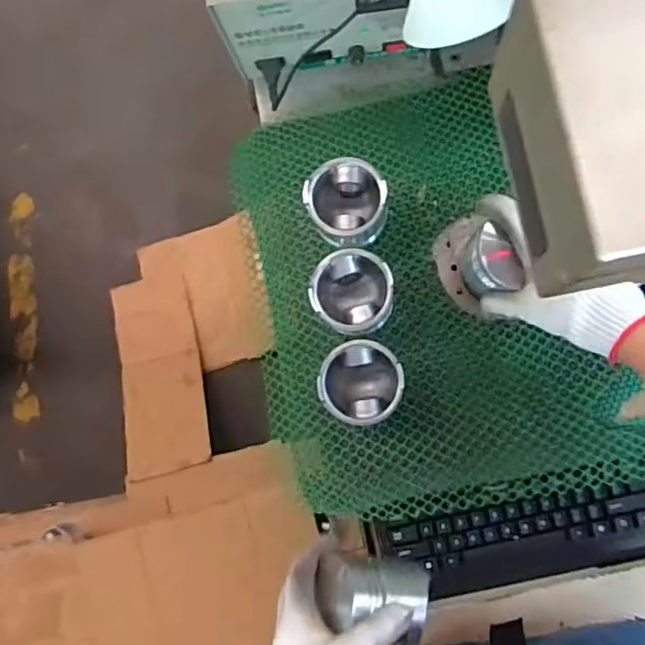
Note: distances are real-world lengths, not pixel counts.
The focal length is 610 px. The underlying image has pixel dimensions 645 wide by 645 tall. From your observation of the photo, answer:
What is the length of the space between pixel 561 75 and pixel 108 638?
4.228 feet

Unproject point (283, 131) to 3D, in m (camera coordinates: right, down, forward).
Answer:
(-0.043, -0.214, 0.667)

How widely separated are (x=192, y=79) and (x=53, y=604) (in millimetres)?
1551

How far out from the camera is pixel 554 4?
20.6 centimetres

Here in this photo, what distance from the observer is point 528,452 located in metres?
0.593

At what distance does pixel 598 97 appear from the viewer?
7.84 inches

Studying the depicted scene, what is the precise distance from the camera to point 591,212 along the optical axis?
0.655ft

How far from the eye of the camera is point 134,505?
50.27 inches

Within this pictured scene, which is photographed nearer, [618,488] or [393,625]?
[393,625]

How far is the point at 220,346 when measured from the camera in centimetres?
144.4

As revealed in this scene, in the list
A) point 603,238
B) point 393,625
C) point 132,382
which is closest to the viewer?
point 603,238

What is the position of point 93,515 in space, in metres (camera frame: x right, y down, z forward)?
(-0.468, 0.394, 1.291)

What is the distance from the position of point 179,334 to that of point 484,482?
3.250 ft

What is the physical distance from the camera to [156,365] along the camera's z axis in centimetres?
142.2

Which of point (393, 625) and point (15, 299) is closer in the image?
point (393, 625)

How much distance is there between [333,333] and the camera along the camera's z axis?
0.630m

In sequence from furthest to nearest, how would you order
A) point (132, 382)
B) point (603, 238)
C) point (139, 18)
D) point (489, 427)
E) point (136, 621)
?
point (139, 18)
point (132, 382)
point (136, 621)
point (489, 427)
point (603, 238)

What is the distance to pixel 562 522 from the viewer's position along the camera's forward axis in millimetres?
663

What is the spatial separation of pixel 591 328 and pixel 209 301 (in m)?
1.113

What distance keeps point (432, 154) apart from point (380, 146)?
0.185ft

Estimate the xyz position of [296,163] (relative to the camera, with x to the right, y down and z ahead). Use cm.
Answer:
(-2.8, -17.4, 65.5)

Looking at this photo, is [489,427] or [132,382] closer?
[489,427]

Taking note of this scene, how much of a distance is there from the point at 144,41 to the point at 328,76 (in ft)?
4.958
